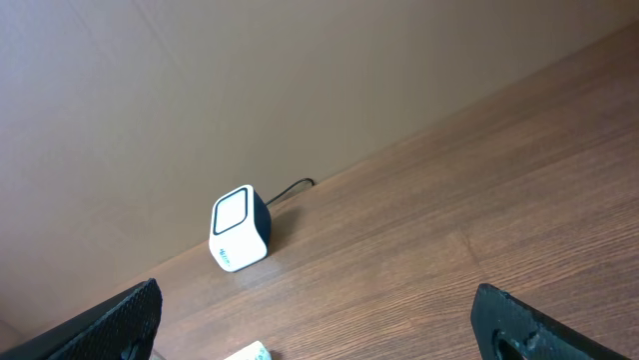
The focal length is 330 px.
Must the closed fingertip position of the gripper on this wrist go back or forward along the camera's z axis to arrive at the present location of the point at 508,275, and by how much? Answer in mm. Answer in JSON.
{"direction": "forward", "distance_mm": 178}

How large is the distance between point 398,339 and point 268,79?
445 mm

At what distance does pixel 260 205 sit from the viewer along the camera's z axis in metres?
0.556

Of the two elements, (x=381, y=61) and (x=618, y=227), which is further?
(x=381, y=61)

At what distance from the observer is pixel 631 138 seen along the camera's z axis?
1.056ft

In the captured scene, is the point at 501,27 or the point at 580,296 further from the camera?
the point at 501,27

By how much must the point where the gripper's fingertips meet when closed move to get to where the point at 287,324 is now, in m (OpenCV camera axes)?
(-0.033, 0.130, 0.271)

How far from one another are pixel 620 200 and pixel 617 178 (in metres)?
0.030

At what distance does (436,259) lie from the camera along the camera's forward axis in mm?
329

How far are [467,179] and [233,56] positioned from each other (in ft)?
1.349

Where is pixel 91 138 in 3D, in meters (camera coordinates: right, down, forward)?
(-0.428, -0.076, 0.609)

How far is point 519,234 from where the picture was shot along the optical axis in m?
0.300

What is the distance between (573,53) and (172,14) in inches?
25.79

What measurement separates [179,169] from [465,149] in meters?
0.517

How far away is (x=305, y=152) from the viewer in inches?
24.43

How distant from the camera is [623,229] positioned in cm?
25.3

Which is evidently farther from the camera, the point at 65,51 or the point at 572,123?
the point at 65,51

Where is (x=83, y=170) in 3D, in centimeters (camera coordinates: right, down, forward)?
(-46.5, -1.6, 64.0)

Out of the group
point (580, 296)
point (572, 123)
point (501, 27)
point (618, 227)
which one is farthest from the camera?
point (501, 27)

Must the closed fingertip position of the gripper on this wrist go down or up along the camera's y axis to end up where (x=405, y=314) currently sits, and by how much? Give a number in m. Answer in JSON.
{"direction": "down", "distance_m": 0.089}

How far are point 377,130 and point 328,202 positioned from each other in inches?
6.49

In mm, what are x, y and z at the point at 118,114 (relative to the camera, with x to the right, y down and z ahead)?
(-362, -117, 588)

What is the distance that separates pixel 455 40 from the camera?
1.729 feet

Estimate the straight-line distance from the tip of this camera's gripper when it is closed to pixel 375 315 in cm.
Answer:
24.5

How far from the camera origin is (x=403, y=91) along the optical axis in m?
0.565

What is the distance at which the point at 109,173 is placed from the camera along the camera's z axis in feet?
2.111

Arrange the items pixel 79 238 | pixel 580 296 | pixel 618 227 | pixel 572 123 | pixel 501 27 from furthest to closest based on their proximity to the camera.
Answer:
pixel 79 238, pixel 501 27, pixel 572 123, pixel 618 227, pixel 580 296
